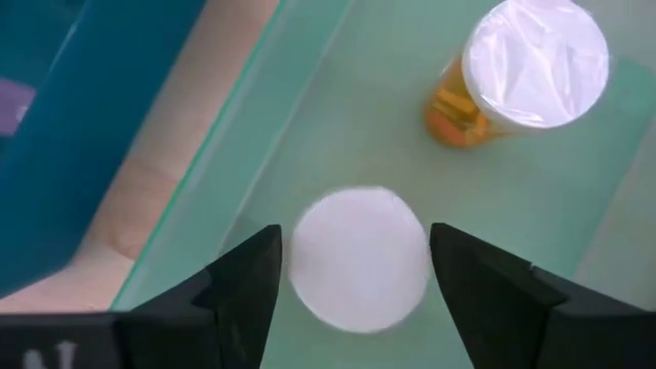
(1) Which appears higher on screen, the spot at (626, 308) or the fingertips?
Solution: The fingertips
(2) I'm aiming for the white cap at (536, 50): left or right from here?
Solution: right
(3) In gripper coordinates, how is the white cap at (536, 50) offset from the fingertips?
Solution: Right by 0.054 m, then up by 0.059 m, then forward by 0.015 m
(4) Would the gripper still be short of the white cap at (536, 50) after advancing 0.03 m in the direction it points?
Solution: Nope
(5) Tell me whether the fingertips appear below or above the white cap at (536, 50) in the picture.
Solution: Below
